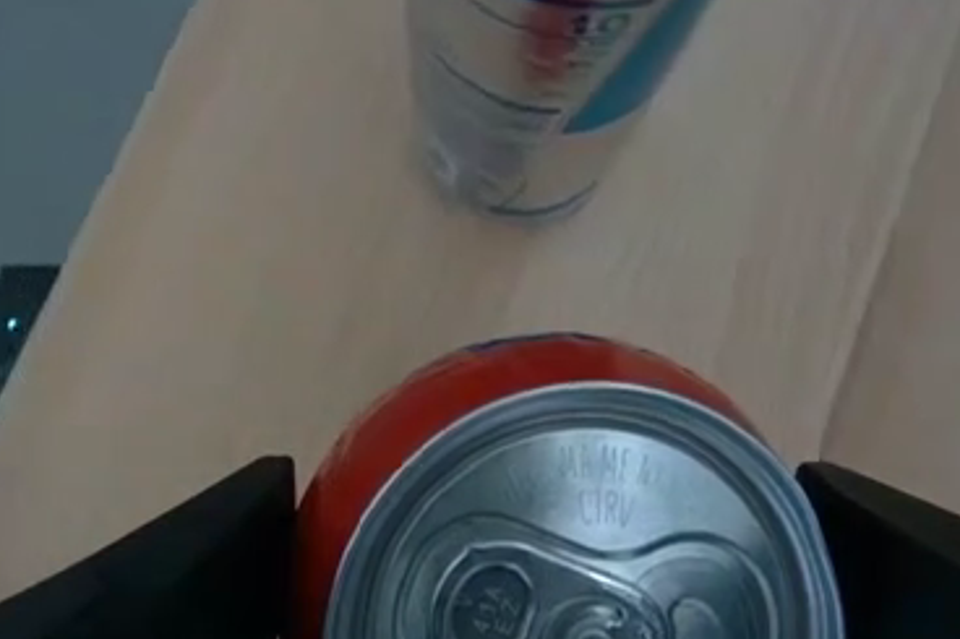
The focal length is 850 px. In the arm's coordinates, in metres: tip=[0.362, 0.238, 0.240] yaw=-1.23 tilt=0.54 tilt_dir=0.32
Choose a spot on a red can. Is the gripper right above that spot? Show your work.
Red can: at (512, 483)
Going straight down, the gripper lands at: (569, 508)
Error right in the image ~ -0.008 m
Error up in the image ~ 0.002 m
Image right, in the arm's axes = (cos(yaw), sin(yaw)) = (cos(-1.23), sin(-1.23)) = (0.334, -0.942)
Image up, in the arm's axes = (-sin(yaw), cos(yaw)) = (0.942, 0.334)
Move = error right * image right + error up * image up = -0.008 * (0.334, -0.942) + 0.002 * (0.942, 0.334) = (-0.001, 0.008) m
Goal = tip + move = (0.362, 0.238) + (-0.001, 0.008) = (0.361, 0.246) m
Length of the move = sqrt((-0.001)**2 + 0.008**2) = 0.008 m
Lined up (within 0.02 m)? 0.008 < 0.02, so yes
